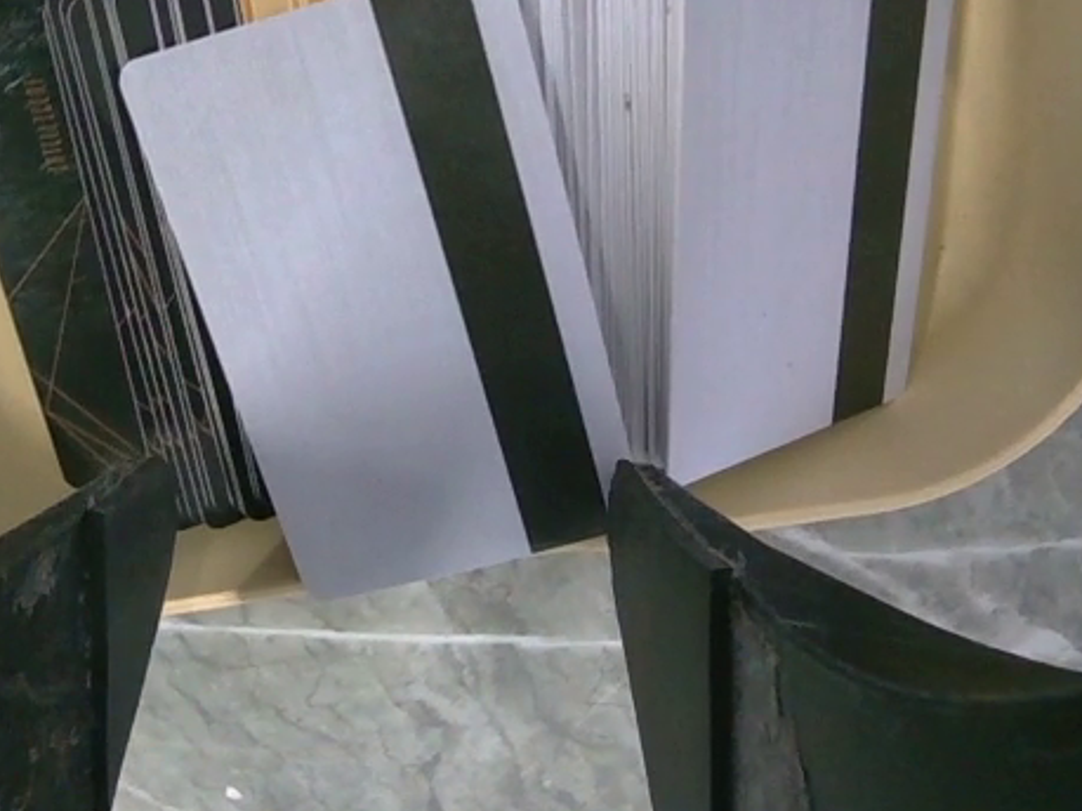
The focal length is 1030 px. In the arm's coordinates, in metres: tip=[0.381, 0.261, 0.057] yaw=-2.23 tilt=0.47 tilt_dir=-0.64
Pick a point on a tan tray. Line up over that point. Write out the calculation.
Tan tray: pixel (1073, 24)
Going straight down, the gripper lands at: (389, 479)
Error right in the image ≈ 0.095 m
Error up in the image ≈ 0.061 m
Image right, in the arm's axes = (cos(yaw), sin(yaw)) = (cos(-2.23), sin(-2.23)) = (-0.612, -0.790)
Image up, in the arm's axes = (-sin(yaw), cos(yaw)) = (0.790, -0.612)
Move = error right · image right + error up · image up = 0.095 · (-0.612, -0.790) + 0.061 · (0.790, -0.612) = (-0.010, -0.112) m
Target = tip + move = (0.381, 0.261) + (-0.010, -0.112) = (0.371, 0.149) m
Distance to move = √((-0.010)² + (-0.112)²) = 0.112 m
Lined up already (within 0.02 m)? 0.112 ≥ 0.02, so no
